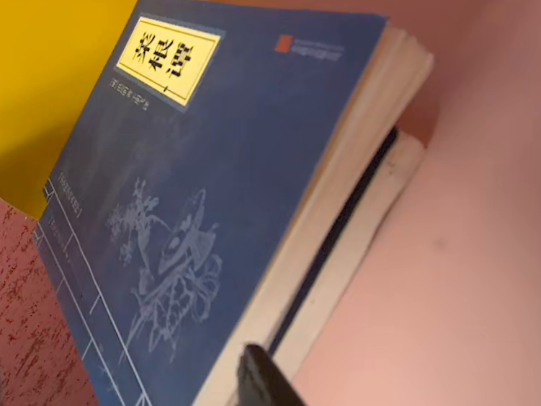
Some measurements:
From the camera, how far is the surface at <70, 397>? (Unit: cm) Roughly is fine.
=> 72 cm
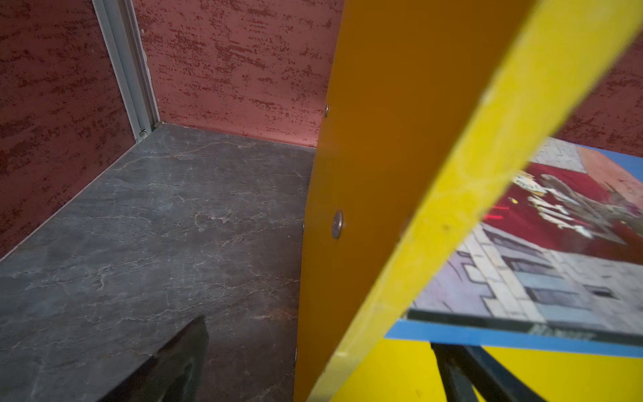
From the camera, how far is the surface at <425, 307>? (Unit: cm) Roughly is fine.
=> 6 cm
